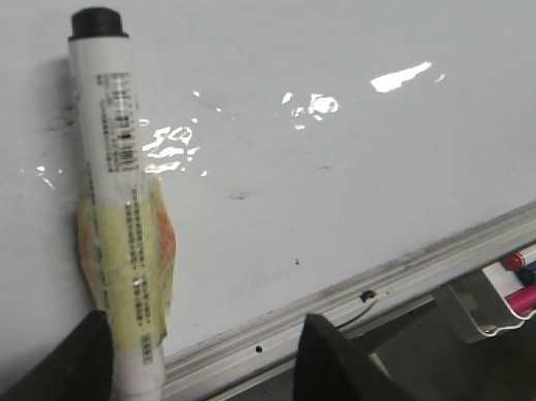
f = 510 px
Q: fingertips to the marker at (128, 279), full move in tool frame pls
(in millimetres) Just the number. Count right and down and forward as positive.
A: [-22, 0, 33]
